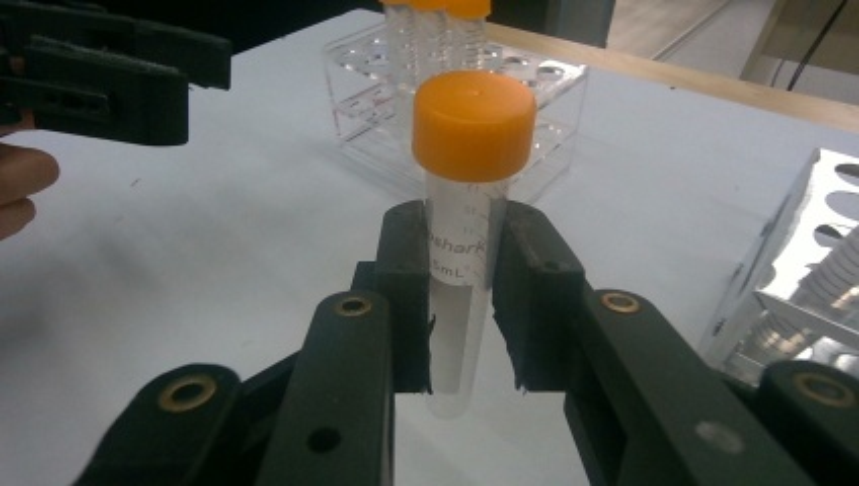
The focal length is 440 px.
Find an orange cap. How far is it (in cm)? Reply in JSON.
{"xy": [475, 106], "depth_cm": 6.4}
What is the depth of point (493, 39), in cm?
52.8
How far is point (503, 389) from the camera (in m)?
0.192
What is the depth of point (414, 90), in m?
0.258
